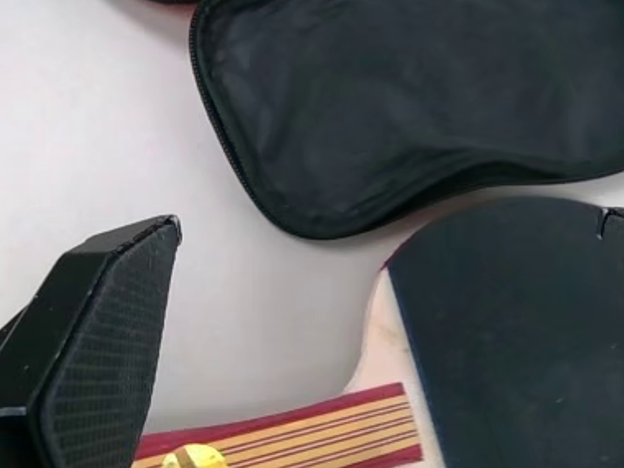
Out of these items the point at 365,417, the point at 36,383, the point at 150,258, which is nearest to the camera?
the point at 36,383

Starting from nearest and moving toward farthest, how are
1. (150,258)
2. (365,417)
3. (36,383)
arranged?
1. (36,383)
2. (150,258)
3. (365,417)

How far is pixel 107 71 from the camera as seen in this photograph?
260mm

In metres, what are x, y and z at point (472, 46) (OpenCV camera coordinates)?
(0.075, -0.088, 0.297)

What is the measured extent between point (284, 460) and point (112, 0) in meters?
0.199

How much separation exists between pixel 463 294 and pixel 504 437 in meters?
0.051

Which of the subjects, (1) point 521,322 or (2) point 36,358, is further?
(1) point 521,322

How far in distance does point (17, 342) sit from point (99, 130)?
0.197m

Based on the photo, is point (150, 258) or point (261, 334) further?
point (261, 334)

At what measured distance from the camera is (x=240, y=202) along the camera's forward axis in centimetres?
25.4

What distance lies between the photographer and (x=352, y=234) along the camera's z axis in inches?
10.03

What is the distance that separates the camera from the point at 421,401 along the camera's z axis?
0.752 ft

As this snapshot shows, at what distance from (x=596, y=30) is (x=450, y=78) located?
91mm

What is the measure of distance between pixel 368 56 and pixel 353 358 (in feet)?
0.433

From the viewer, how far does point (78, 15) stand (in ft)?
0.874

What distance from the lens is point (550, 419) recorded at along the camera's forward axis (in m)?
0.236

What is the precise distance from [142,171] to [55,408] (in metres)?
0.194

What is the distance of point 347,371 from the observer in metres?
0.239

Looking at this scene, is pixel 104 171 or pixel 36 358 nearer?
pixel 36 358

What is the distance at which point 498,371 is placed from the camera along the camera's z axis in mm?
238

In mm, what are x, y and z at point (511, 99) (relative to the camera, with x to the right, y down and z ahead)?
(92, -62, 292)

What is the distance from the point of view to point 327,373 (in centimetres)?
23.7

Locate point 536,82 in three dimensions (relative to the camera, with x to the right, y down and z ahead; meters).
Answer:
(0.105, -0.071, 0.298)
